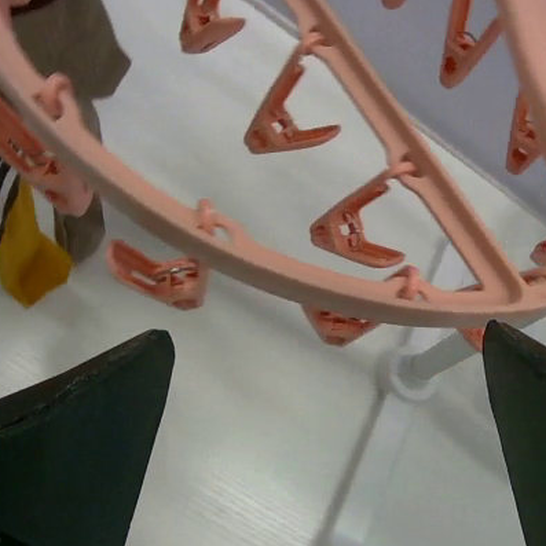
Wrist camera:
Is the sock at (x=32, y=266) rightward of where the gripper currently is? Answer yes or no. No
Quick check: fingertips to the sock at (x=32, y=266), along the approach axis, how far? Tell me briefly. About 7.3 inches.
